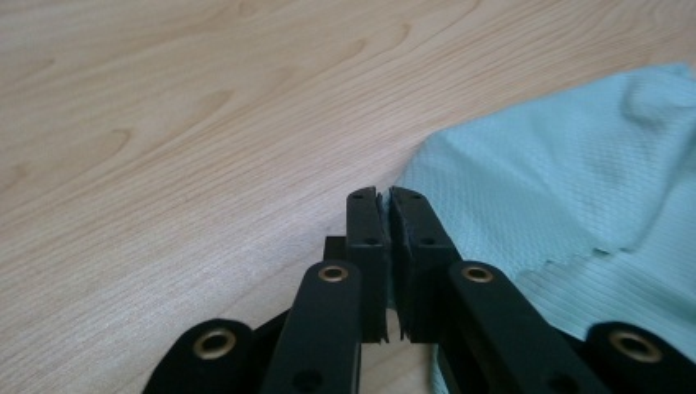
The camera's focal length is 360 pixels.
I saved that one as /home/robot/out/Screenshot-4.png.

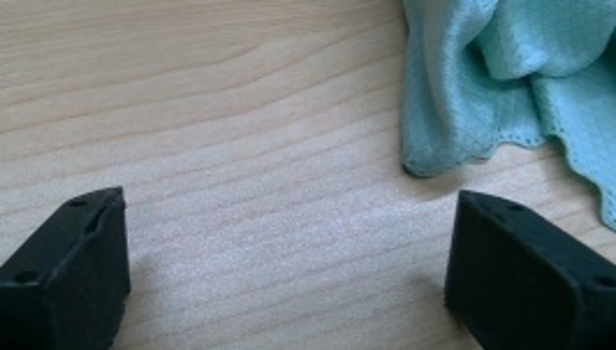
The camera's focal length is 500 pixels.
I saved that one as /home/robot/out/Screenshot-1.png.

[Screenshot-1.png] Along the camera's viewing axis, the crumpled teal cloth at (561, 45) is 5.3 inches out.
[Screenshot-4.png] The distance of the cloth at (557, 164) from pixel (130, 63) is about 8.7 inches.
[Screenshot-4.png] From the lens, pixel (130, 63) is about 7.3 inches away.
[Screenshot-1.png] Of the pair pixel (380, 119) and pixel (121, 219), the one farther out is pixel (380, 119).
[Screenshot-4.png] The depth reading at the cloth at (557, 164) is 6.7 inches.
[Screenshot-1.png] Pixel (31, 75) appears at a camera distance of 5.0 inches.
